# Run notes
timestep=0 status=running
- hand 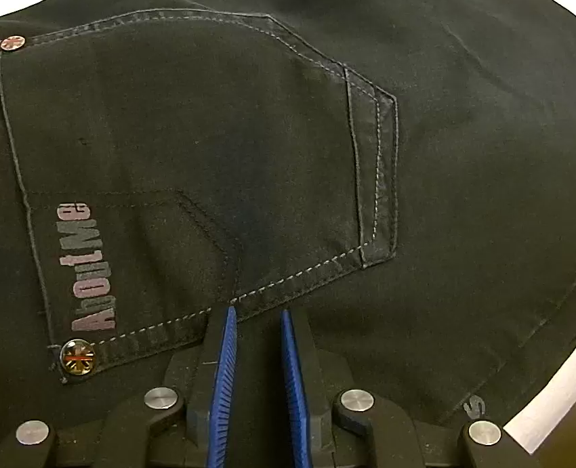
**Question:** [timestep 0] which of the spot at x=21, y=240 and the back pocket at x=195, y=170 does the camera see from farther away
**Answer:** The back pocket at x=195, y=170.

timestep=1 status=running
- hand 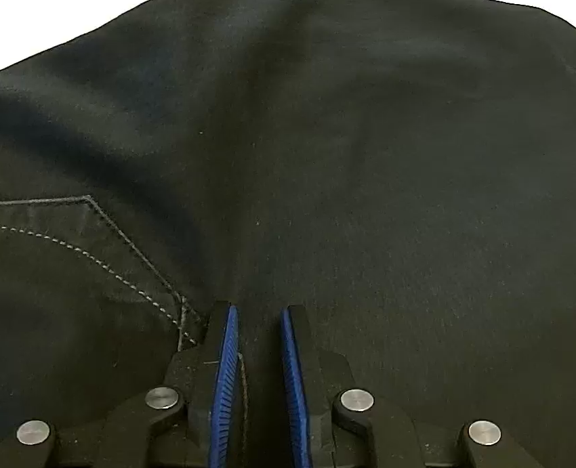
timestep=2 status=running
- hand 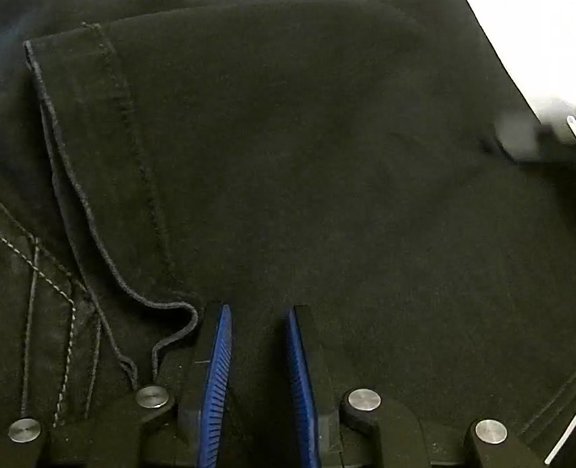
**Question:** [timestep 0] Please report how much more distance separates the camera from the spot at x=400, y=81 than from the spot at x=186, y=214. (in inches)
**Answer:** 1.8in.

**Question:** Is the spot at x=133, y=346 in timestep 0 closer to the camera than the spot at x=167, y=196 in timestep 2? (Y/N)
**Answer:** Y.

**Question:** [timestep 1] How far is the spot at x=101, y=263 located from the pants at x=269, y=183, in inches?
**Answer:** 2.4in.

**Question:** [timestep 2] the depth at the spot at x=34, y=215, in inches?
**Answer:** 4.9in.

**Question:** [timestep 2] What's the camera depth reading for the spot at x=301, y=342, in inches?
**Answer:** 4.4in.

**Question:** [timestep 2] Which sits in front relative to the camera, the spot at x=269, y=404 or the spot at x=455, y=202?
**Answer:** The spot at x=269, y=404.

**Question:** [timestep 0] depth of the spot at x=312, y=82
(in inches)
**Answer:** 6.1in.

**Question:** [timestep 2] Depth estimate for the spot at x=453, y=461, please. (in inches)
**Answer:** 2.8in.

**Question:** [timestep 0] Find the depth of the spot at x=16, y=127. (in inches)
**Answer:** 4.4in.

